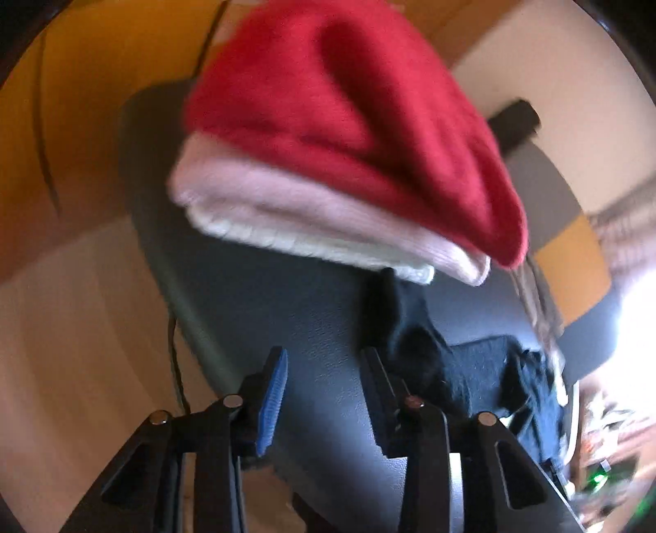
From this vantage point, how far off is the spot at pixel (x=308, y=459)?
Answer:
approx. 0.134 metres
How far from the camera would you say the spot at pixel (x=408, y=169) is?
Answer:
approx. 0.115 metres
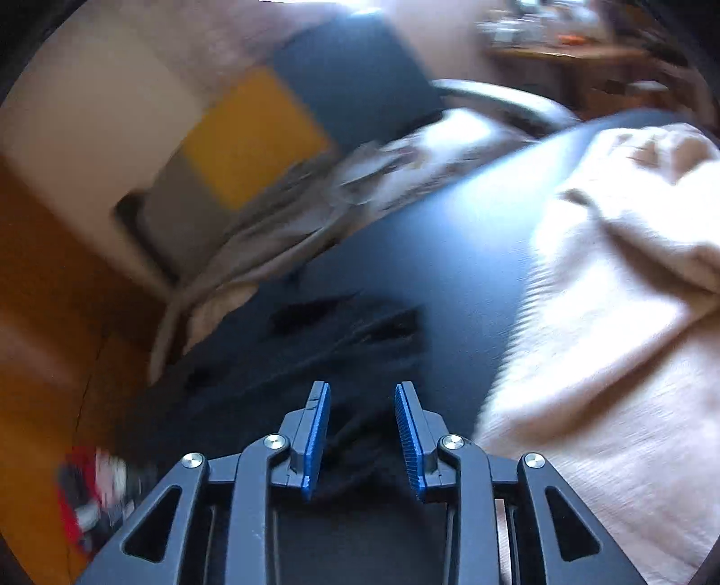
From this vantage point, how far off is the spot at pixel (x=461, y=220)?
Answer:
approx. 0.255 metres
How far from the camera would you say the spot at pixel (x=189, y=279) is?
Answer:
approx. 0.772 metres
